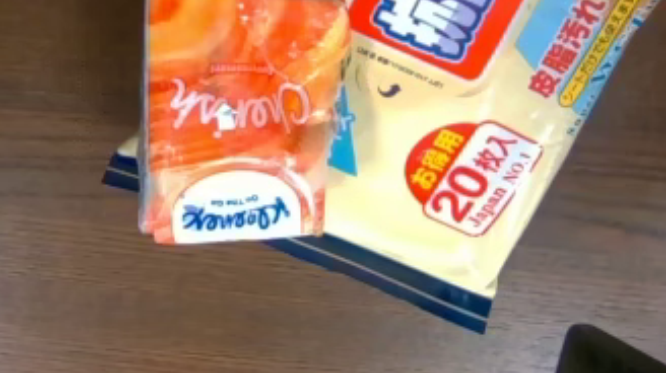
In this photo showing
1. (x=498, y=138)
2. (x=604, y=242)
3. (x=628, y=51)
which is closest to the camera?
(x=498, y=138)

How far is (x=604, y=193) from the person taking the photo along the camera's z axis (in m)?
0.243

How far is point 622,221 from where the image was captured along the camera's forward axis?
0.247 meters

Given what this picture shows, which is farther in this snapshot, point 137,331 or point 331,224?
point 137,331

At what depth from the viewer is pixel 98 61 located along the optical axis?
210 mm

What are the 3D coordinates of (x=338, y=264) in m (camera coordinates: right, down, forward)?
(0.001, 0.026, 0.225)

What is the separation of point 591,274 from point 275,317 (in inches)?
4.50

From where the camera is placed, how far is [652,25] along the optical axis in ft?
0.739

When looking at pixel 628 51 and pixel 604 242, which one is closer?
pixel 628 51

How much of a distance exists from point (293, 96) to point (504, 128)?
67 mm

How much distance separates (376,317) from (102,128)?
12.0 cm

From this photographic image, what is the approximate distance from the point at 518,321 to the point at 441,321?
2.8cm

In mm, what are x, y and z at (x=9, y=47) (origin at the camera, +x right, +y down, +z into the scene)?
(-108, -46, 205)

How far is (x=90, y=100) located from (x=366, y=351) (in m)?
0.136

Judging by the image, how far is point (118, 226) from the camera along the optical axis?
0.230 metres

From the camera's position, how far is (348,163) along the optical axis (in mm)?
211

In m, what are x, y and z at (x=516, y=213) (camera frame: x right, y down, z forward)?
(0.056, 0.008, 0.218)

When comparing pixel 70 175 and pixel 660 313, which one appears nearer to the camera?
pixel 70 175

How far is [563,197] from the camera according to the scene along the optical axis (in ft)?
0.794

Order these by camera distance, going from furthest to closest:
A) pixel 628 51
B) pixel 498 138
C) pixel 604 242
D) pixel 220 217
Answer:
pixel 604 242, pixel 628 51, pixel 498 138, pixel 220 217

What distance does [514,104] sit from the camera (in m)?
0.200

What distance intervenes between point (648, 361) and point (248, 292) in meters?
0.171

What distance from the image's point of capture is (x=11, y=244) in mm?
228
